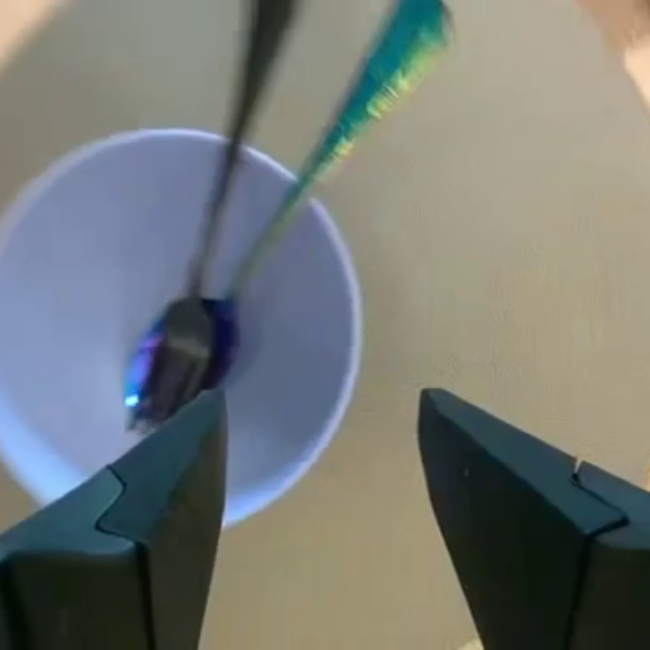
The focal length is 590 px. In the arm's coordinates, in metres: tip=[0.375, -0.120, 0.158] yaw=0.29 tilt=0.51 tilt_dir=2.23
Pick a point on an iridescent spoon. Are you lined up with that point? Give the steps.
Iridescent spoon: at (417, 29)
Going straight down, the gripper lands at: (374, 399)
Gap right in the image ≈ 0.019 m
Gap up in the image ≈ 0.104 m
Image right, in the arm's axes = (cos(yaw), sin(yaw)) = (cos(0.29), sin(0.29)) = (0.958, 0.286)
Image up, in the arm's axes = (-sin(yaw), cos(yaw)) = (-0.286, 0.958)
Move = gap right · image right + gap up · image up = 0.019 · (0.958, 0.286) + 0.104 · (-0.286, 0.958) = (-0.012, 0.105) m
Target = tip + move = (0.375, -0.120) + (-0.012, 0.105) = (0.363, -0.015) m
Distance to move = √((-0.012)² + 0.105²) = 0.106 m
Lined up (within 0.02 m)? 0.106 ≥ 0.02, so no
